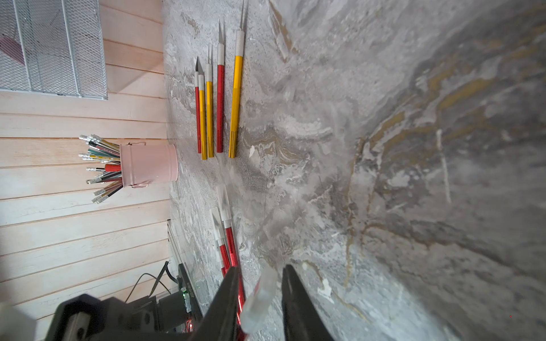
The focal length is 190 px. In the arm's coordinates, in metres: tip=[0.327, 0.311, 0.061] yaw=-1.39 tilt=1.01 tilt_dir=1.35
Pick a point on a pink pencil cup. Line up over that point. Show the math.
Pink pencil cup: at (149, 165)
Where the gripper would land: (328, 246)
Offset right in the image ≈ -0.438 m
Offset up in the image ≈ 0.012 m
Image right, in the arm's axes = (cos(yaw), sin(yaw)) = (cos(-1.39), sin(-1.39)) = (0.180, -0.984)
Image up, in the arm's axes = (-sin(yaw), cos(yaw)) = (0.984, 0.180)
Move = offset right · image right + offset up · image up = -0.438 · (0.180, -0.984) + 0.012 · (0.984, 0.180) = (-0.067, 0.433) m
New position = tip + move = (0.327, 0.311) + (-0.067, 0.433) = (0.260, 0.744) m
Distance to move = √((-0.067)² + 0.433²) = 0.438 m
Lined up before moving (within 0.02 m)? 0.438 ≥ 0.02, so no
